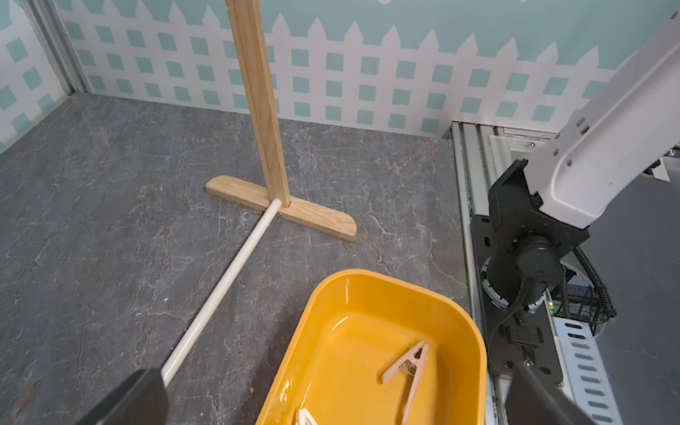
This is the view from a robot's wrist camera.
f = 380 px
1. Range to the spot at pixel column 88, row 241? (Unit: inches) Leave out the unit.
18.7
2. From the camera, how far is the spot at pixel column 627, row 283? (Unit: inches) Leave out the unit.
18.4
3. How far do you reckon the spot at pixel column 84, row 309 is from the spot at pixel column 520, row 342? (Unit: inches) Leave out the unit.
18.2
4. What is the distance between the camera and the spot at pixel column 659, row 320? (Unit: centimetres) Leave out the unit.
43.6
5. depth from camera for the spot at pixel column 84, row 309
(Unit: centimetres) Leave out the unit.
41.7
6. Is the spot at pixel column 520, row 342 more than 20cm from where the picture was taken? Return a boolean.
true
